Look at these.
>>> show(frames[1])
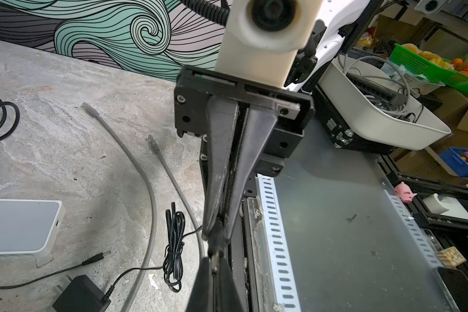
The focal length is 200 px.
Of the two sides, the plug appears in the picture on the left.
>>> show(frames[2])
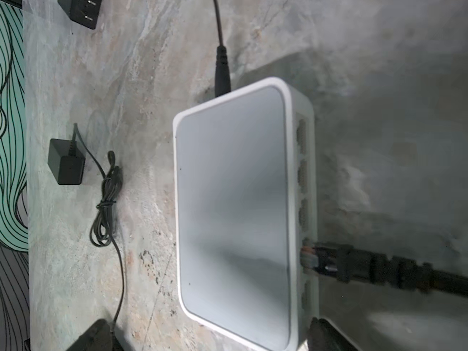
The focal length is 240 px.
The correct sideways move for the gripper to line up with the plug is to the right.
